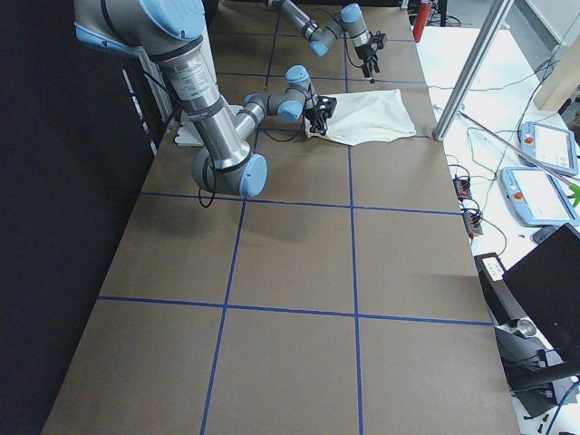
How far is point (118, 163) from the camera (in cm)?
118.6
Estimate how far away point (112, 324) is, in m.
0.985
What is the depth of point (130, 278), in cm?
106.4
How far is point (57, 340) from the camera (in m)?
0.936
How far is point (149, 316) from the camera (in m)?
1.002
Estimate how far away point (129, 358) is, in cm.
93.5
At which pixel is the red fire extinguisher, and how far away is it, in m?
(423, 15), 1.965 m
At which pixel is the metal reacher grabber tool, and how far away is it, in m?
(574, 194), 1.329 m
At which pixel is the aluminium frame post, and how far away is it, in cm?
(467, 78), 119.4 cm
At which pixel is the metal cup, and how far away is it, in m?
(527, 327), 1.062 m
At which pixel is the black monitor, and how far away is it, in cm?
(547, 279), 86.1 cm
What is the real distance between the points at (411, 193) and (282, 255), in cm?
55.7
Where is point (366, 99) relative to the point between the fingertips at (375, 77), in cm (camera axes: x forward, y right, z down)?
3.5, -3.4, 8.8
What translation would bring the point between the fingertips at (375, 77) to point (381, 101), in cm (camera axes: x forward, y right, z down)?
1.1, 3.2, 10.5
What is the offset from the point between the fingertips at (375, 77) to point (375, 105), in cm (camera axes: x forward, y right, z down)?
-1.4, -0.4, 13.4
